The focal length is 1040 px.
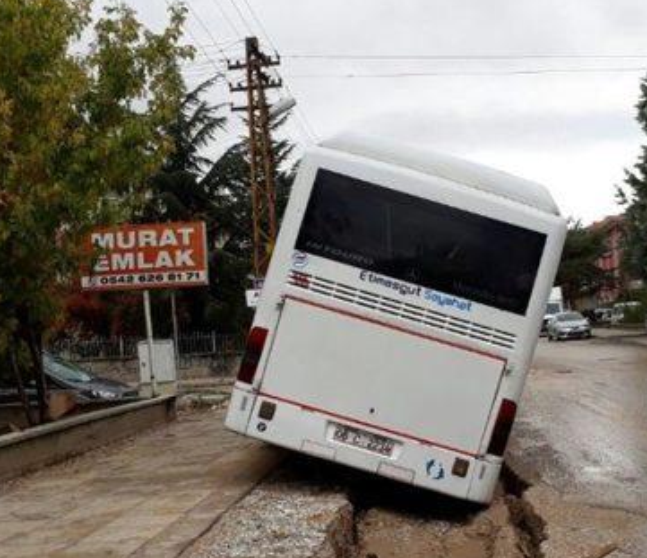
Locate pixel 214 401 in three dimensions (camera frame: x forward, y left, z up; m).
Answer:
(21.98, 2.28, -2.56)

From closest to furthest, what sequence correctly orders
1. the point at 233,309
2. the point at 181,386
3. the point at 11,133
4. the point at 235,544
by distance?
the point at 235,544 → the point at 11,133 → the point at 181,386 → the point at 233,309

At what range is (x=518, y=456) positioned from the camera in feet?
39.1

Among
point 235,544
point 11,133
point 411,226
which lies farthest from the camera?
point 11,133

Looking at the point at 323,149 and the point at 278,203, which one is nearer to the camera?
the point at 323,149

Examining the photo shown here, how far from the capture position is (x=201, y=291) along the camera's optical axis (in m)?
36.7

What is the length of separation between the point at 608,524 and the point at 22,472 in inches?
268

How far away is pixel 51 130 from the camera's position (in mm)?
12662

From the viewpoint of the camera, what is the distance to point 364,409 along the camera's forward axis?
8681 mm

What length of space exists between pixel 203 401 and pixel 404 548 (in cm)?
1439

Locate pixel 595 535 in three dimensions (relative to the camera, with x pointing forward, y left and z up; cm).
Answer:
(729, -195, -184)

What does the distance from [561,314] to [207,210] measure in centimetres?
2135

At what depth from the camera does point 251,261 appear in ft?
125

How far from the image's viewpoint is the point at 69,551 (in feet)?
24.0

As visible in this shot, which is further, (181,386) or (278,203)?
(278,203)

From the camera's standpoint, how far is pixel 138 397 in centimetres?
1946

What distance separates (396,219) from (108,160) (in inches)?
231

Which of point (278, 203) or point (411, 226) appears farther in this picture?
point (278, 203)

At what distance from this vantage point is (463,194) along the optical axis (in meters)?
8.66

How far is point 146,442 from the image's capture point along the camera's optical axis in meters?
14.9

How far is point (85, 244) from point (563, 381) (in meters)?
12.7

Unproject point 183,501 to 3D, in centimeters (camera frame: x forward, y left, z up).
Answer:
(920, 123, -196)

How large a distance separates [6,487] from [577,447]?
6.46m
